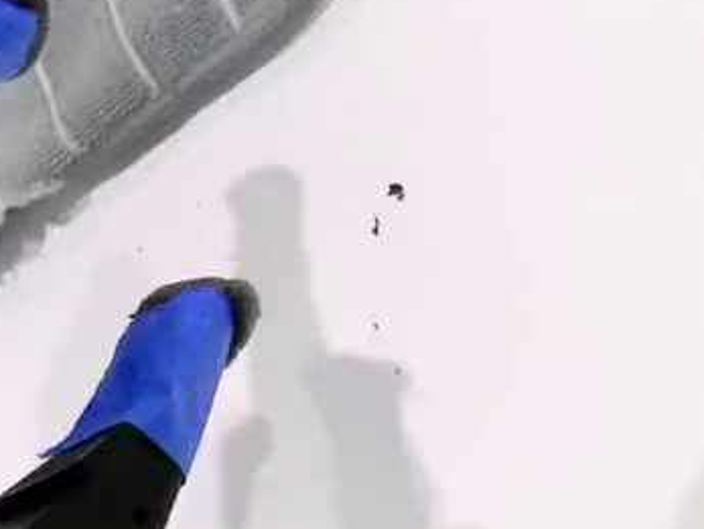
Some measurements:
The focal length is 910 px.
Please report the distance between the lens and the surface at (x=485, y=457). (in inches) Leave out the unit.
7.0
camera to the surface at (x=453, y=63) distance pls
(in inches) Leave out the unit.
7.1
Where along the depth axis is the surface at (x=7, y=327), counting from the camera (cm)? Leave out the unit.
23.3
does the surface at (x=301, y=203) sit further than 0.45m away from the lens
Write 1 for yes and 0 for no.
0
